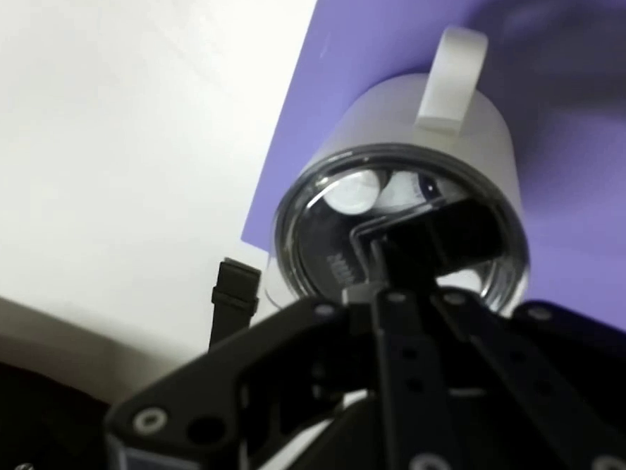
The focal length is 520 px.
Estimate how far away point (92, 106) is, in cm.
30.3
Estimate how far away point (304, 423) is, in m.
0.117
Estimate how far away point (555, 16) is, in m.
0.214
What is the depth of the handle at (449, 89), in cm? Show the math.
Actual span ≈ 3.4 cm
Edge pixels: (437, 130), (468, 29)
Span in the image = √((468 - 437)² + (130 - 29)²) = 106 px
Depth = focal length · actual span / span in the image = 520 · 3.4 / 106 = 16.7 cm
